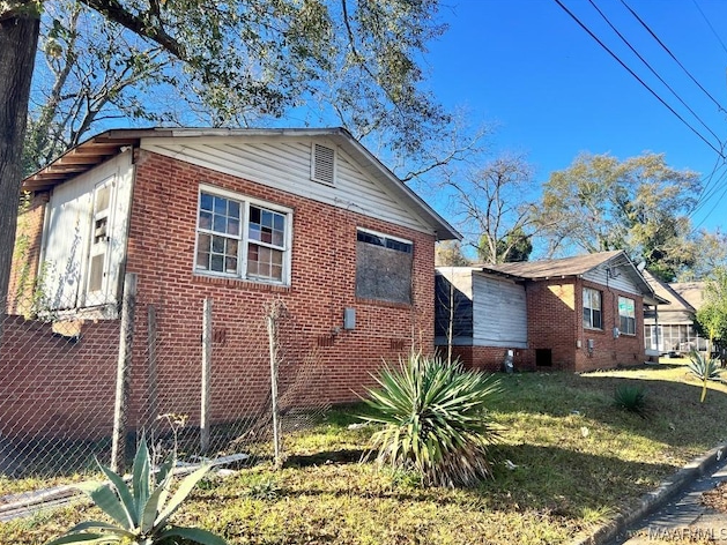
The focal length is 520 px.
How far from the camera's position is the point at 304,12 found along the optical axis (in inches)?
403

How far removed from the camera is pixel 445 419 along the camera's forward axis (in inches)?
224

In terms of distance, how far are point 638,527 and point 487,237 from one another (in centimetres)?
3490

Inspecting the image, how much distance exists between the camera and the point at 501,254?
39161 millimetres

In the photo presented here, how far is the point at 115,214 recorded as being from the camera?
7.93 m

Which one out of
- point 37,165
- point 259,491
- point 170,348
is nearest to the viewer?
point 259,491

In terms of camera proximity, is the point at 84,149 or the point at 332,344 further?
the point at 332,344

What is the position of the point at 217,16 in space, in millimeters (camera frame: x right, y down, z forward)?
(-2649, -4655, 9506)

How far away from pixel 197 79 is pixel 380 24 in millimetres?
4279

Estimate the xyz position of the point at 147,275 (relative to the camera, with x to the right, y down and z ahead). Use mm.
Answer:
(-3166, 42, 7653)

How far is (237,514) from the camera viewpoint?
14.1 ft

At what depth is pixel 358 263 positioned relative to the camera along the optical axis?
36.2 feet

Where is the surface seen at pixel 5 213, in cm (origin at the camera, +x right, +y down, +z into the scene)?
(-445, -74, 649)

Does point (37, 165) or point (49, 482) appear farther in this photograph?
point (37, 165)

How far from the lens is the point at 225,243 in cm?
885

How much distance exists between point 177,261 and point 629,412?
887cm

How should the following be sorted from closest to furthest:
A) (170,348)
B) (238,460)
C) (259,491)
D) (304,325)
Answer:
(259,491), (238,460), (170,348), (304,325)

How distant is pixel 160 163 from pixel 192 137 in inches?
26.8

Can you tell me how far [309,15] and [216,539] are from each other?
31.6 feet

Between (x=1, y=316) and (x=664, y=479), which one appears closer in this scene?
(x=1, y=316)

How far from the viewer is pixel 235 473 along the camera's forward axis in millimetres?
5367

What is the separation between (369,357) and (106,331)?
5346 millimetres

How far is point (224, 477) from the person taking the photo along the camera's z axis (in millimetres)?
5234
